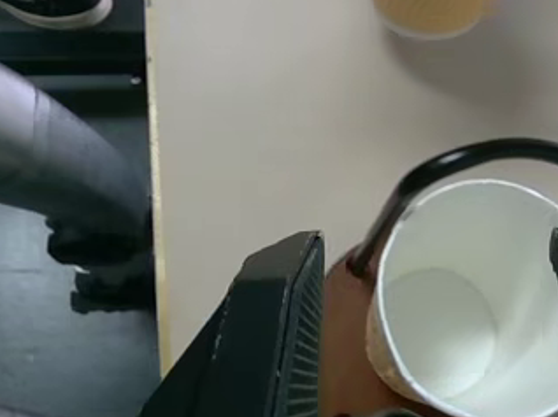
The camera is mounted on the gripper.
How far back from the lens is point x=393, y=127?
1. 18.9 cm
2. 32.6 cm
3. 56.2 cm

2

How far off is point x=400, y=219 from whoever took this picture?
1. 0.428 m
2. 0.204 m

2

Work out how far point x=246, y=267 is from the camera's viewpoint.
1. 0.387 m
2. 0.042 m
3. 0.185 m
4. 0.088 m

4

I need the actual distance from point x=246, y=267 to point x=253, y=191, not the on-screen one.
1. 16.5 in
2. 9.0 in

2

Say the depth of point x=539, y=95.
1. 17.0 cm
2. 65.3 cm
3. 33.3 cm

3

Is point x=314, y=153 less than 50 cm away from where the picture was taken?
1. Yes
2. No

1

